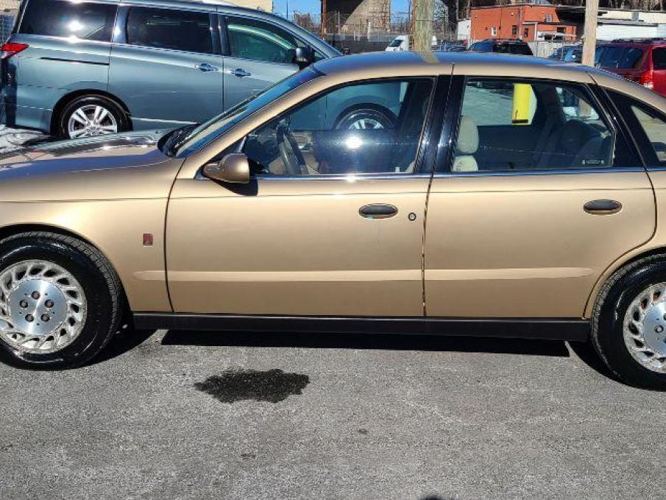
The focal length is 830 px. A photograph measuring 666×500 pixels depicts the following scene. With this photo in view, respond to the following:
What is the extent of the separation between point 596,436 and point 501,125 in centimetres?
158

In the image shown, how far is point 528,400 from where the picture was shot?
3859mm

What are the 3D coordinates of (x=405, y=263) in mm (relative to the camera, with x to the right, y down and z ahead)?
(329, 62, 3791)

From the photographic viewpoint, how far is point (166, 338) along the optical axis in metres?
4.60

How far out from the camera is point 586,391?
397 cm

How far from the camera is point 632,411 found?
3.76 metres

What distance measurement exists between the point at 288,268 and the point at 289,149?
0.57 metres

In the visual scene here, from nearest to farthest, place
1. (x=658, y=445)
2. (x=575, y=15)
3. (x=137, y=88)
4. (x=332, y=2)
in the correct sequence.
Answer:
(x=658, y=445) → (x=137, y=88) → (x=575, y=15) → (x=332, y=2)

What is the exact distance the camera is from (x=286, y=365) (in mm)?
4219

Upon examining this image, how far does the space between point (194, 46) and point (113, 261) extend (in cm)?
569

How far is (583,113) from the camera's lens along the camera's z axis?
395 cm

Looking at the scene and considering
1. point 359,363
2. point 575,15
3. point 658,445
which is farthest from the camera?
point 575,15

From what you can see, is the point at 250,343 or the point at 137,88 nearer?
the point at 250,343

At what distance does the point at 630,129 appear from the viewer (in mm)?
3862

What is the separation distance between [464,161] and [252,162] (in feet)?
3.25

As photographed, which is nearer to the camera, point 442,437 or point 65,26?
point 442,437

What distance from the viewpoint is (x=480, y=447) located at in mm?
3425

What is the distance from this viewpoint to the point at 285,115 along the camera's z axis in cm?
392

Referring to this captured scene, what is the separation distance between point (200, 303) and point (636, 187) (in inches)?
81.9

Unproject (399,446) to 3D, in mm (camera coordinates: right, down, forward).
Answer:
(270, 794, 3428)

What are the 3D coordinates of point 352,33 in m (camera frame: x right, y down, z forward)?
(1.51, -17.16, 65.24)

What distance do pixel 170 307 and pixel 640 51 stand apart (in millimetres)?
16005

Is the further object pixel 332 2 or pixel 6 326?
pixel 332 2
